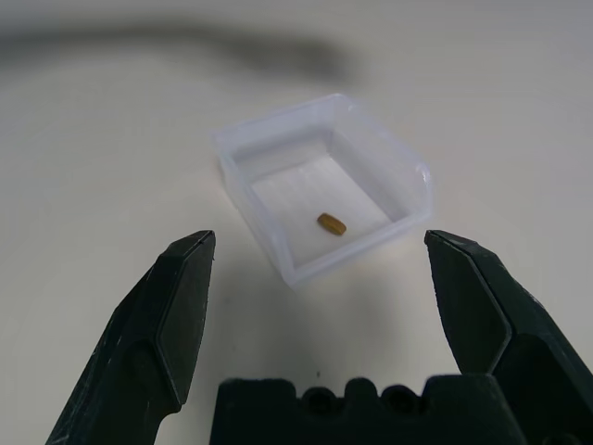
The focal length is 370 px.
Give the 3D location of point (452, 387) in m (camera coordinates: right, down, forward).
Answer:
(0.027, 0.028, 0.060)

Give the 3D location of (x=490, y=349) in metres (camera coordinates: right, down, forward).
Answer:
(0.047, 0.030, 0.084)

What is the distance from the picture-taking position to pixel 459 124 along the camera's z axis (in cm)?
31.6

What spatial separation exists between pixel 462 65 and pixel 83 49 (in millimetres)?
414

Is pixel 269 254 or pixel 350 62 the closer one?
pixel 269 254

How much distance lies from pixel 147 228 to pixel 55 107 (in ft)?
0.595

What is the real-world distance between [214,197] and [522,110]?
29.2 centimetres

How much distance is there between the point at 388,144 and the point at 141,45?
31.0 cm

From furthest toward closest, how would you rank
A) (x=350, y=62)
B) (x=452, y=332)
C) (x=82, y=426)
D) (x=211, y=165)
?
1. (x=350, y=62)
2. (x=211, y=165)
3. (x=452, y=332)
4. (x=82, y=426)

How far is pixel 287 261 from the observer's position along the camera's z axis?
0.210 metres

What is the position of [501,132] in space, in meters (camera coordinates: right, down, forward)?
(0.181, -0.076, 0.309)

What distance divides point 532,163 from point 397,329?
192 mm

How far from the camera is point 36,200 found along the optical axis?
23.9 cm

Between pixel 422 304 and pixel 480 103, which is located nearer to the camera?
pixel 422 304

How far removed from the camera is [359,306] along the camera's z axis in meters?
0.195

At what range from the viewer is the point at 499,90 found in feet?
1.175

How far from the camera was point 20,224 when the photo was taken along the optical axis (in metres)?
0.224

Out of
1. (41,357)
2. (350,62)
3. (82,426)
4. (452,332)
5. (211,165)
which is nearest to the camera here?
(82,426)

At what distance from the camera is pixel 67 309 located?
18.7 cm

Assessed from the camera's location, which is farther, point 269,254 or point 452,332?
point 269,254

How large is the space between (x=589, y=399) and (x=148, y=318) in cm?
8.6

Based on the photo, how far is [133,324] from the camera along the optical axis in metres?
0.078

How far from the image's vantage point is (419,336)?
184 mm
